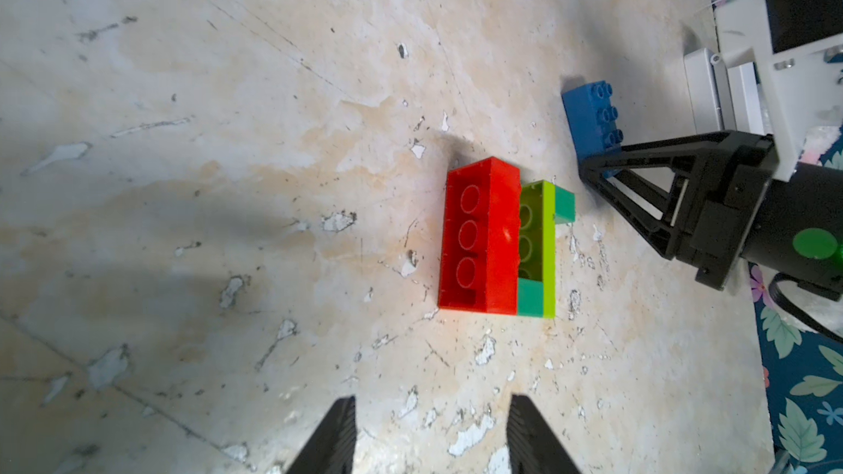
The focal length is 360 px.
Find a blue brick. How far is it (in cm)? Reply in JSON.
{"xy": [592, 115], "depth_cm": 25.8}
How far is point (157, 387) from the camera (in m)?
0.105
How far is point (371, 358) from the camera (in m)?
0.148
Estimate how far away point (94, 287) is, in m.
0.100
